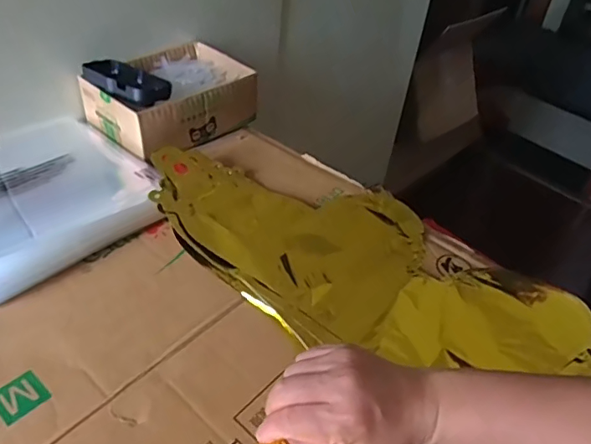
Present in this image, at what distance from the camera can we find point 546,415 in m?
0.33

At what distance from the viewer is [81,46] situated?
2.386 feet

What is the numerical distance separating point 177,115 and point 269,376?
33.9 cm

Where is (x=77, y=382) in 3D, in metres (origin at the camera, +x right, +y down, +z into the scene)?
(-0.168, 0.123, 0.398)

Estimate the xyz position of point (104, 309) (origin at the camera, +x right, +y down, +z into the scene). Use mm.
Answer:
(-167, 76, 451)

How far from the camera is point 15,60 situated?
0.70 m

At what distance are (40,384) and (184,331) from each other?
0.11 meters

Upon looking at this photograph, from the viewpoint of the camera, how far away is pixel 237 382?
409 millimetres

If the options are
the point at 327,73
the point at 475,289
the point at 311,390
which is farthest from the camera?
the point at 327,73

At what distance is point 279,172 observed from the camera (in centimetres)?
63.1

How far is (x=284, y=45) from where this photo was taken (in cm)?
89.1

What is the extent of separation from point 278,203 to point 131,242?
0.16 meters

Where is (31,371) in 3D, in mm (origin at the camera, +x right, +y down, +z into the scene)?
(-206, 117, 403)

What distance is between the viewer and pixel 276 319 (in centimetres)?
45.6

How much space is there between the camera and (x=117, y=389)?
395mm

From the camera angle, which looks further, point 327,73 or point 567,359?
point 327,73

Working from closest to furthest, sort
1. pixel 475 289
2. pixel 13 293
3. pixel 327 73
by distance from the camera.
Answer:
1. pixel 13 293
2. pixel 475 289
3. pixel 327 73

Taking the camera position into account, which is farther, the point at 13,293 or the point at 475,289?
the point at 475,289

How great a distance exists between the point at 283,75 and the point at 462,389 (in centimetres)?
68.7

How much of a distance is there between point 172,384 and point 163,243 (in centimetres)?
16.3

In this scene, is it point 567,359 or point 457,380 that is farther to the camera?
point 567,359

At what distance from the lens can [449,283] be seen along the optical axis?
51.3 centimetres

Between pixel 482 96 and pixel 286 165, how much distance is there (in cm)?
237.3
